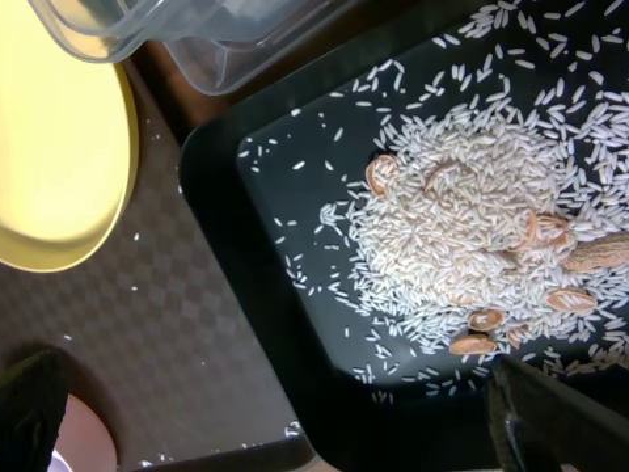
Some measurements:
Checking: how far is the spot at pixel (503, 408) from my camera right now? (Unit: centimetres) Maybe 9.3 centimetres.
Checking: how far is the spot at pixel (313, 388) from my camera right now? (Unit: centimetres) Maybe 23.5 centimetres.
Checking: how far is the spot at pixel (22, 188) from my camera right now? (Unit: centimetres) Maybe 26.5 centimetres.
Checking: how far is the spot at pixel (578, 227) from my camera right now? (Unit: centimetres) Maybe 18.6 centimetres.
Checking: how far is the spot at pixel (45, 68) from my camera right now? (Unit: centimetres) Maybe 23.2 centimetres.
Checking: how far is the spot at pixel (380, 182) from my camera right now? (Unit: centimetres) Maybe 20.2 centimetres.
